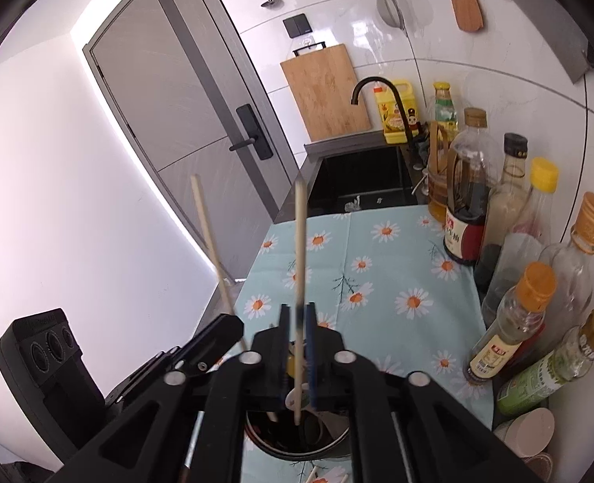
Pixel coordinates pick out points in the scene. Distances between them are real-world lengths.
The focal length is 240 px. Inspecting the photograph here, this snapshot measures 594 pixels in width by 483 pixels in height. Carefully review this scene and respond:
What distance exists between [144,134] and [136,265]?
0.805 meters

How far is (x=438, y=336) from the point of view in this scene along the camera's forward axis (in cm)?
26.4

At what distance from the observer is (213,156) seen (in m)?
1.163

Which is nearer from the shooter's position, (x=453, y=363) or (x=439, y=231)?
(x=453, y=363)

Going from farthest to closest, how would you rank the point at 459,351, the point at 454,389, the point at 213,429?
the point at 459,351, the point at 454,389, the point at 213,429

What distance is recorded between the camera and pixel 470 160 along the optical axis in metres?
0.254

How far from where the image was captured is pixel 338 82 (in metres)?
0.734

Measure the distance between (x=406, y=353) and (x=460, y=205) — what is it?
0.229m

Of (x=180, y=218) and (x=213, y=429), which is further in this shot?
(x=180, y=218)

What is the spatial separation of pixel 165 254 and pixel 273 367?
5.495 feet

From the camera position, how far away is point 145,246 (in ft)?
4.425

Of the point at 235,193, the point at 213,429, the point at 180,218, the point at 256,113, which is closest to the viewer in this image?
the point at 213,429

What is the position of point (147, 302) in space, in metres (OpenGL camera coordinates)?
(-0.965, -0.380, -1.303)

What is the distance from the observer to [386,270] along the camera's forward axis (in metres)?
0.387

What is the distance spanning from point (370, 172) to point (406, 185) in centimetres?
14.6

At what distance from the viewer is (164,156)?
121.2 centimetres

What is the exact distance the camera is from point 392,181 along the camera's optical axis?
0.863 meters

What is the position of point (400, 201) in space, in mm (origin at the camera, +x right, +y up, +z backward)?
(372, 146, -805)

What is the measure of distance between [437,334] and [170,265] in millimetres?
1642

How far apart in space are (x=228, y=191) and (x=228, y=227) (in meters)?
0.273

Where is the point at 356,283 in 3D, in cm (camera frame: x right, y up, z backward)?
(9.9, -6.9, -38.8)

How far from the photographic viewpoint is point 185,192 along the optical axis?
138.3 centimetres
